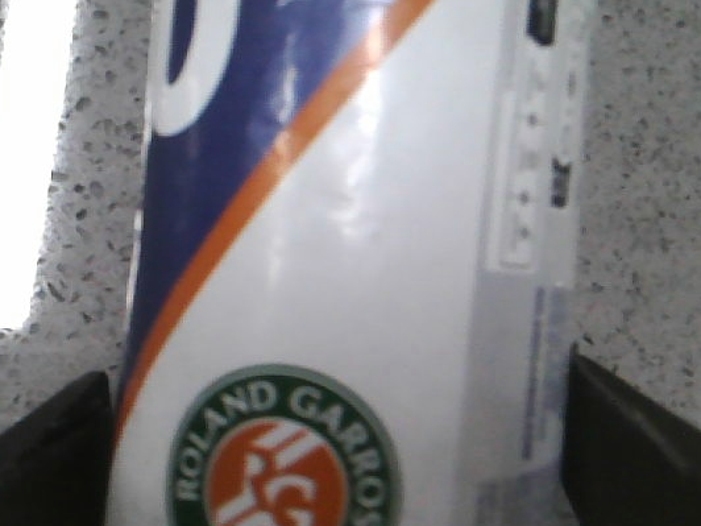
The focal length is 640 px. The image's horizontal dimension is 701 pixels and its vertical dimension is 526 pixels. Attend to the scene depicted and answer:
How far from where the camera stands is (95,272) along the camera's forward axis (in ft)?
0.42

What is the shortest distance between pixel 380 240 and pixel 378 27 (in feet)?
0.08

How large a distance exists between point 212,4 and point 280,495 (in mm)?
56

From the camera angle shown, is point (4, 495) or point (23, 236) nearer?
point (4, 495)

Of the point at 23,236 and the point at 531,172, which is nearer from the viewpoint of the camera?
the point at 531,172

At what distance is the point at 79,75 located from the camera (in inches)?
4.89

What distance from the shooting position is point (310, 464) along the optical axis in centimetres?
7.1

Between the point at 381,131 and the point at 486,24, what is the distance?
17mm

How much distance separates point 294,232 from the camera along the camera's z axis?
70mm

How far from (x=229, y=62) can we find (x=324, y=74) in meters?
0.01

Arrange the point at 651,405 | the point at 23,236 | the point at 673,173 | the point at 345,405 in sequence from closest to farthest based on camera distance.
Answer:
the point at 345,405
the point at 651,405
the point at 23,236
the point at 673,173

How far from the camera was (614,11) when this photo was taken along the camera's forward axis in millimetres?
158

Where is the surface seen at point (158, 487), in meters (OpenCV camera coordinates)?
(-0.022, 0.026, 0.075)

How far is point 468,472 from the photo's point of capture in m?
0.07

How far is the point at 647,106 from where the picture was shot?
0.16 metres

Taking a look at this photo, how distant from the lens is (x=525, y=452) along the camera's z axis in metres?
0.08

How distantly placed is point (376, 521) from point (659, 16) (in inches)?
5.80

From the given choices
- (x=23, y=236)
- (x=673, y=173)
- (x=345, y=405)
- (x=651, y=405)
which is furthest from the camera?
(x=673, y=173)

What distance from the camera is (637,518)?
92mm

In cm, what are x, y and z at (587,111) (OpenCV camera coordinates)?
(5.7, -3.7, 15.6)

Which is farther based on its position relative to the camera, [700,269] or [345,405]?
[700,269]

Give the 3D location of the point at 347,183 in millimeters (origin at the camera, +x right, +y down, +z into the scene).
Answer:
(0, -9, 70)
